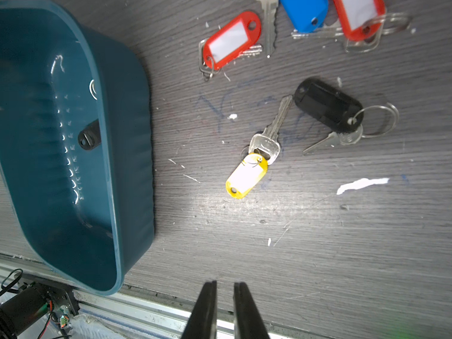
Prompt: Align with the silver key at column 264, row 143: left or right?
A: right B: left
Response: A

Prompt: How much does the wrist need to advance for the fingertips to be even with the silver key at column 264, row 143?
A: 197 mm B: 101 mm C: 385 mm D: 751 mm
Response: B

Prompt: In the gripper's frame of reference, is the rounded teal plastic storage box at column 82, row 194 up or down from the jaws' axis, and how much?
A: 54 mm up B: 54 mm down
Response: B

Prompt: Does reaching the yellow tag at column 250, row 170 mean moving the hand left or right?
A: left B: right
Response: B

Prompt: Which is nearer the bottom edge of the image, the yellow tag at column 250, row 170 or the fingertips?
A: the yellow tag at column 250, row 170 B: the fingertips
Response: B

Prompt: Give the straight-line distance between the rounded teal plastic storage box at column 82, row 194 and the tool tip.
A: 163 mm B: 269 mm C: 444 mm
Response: B

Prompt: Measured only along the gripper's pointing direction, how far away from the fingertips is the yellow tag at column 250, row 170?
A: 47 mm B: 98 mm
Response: B

